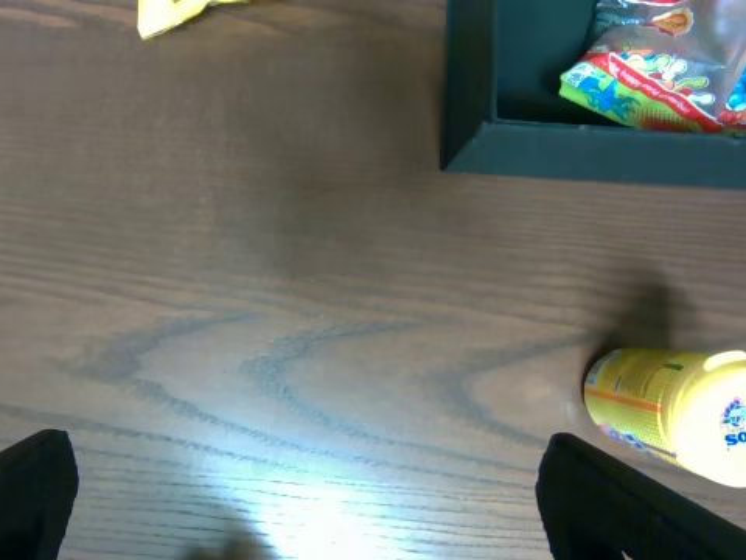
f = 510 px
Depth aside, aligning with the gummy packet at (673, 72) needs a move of 0.200 m to the right and 0.055 m up.
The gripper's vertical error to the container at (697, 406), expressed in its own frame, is 0.070 m down.
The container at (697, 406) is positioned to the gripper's right.
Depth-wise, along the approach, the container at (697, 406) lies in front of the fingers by 0.098 m.
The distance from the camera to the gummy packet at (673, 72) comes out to 0.268 m.
